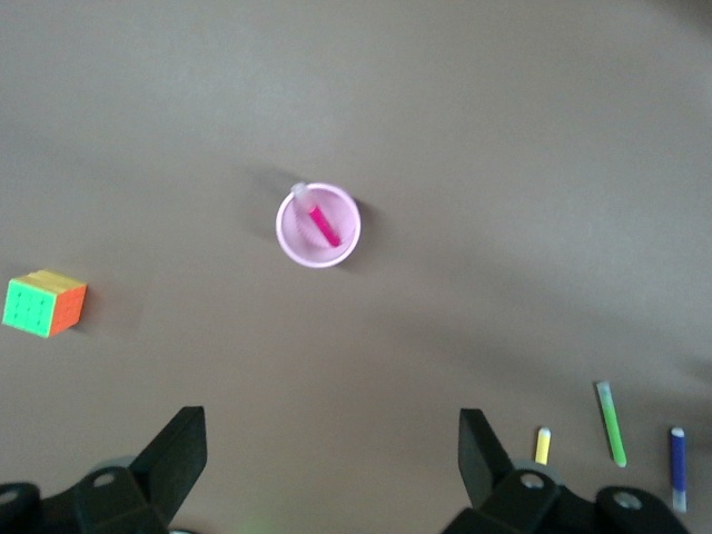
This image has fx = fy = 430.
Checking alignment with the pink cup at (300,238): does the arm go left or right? left
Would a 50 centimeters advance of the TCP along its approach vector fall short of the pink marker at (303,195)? no
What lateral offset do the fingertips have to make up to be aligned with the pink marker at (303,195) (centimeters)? left by 4.8 centimeters
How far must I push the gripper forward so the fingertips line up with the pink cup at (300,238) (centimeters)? 37.3 centimeters
